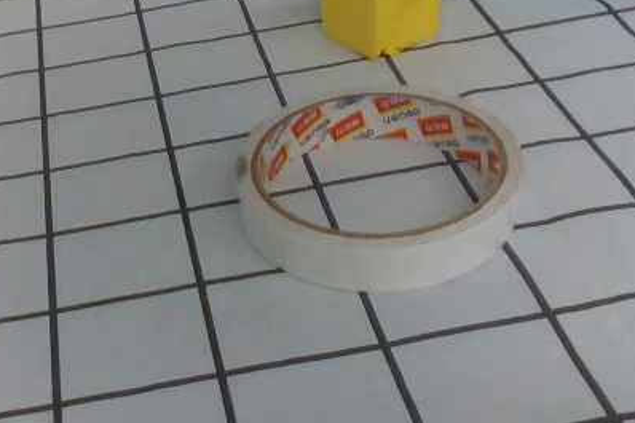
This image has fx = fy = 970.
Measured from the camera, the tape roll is 305 millimeters away.
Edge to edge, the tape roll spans 93 millimeters.
